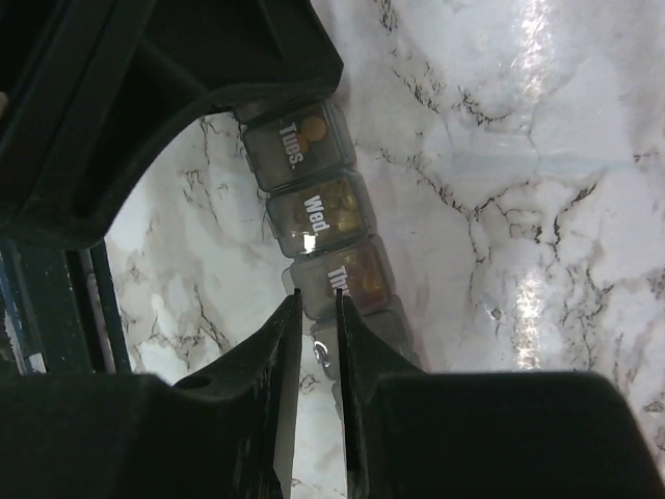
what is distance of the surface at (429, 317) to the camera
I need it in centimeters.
18.3 centimeters

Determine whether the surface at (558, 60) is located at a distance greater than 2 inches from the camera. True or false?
true

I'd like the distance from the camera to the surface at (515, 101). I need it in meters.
0.150 meters

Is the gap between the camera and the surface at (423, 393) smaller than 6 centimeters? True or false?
true

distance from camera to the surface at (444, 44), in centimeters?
15.3 centimeters

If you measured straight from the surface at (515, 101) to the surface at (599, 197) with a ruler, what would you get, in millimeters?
47 millimeters

